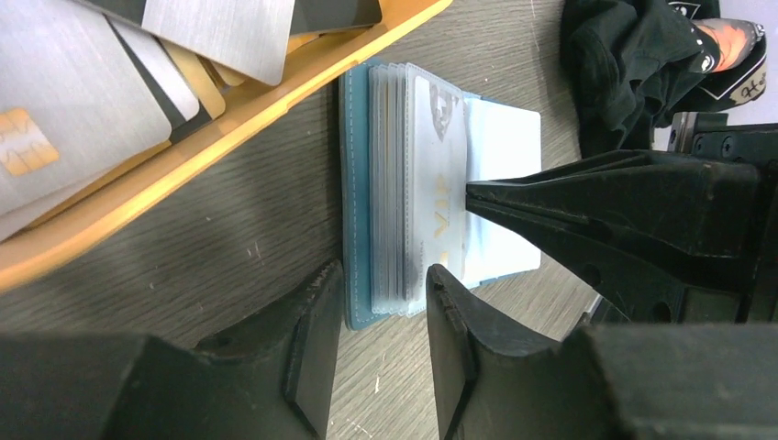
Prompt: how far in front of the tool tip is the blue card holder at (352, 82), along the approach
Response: approximately 1.9 inches

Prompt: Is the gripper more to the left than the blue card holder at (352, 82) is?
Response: nope

